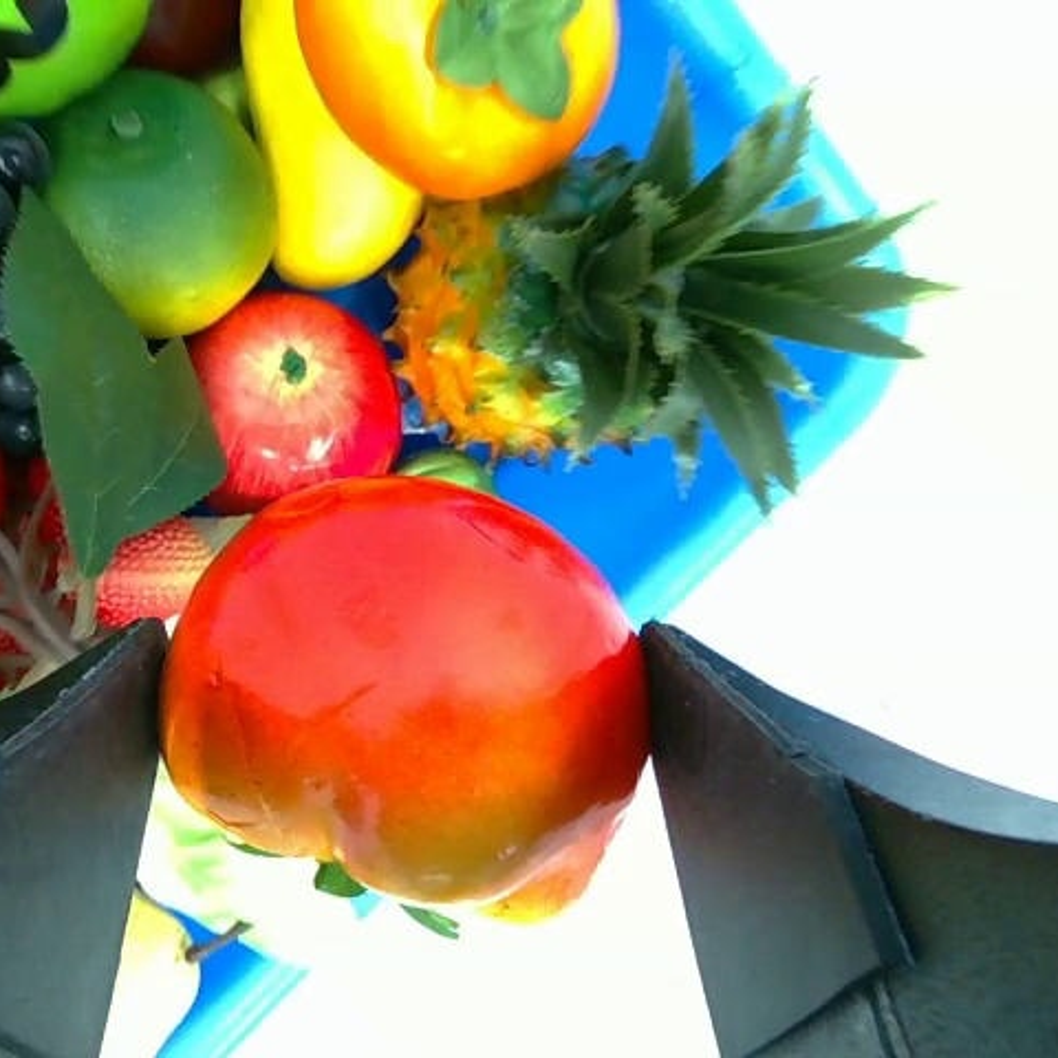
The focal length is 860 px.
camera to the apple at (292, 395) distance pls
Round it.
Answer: The z-distance from the camera to the apple at (292, 395) is 26 cm.
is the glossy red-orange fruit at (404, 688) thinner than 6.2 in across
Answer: Yep.
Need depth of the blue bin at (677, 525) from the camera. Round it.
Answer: The estimated depth of the blue bin at (677, 525) from the camera is 25 cm.
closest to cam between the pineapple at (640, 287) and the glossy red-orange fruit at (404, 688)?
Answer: Comparing the pineapple at (640, 287) with the glossy red-orange fruit at (404, 688), the nearer to the camera is the glossy red-orange fruit.
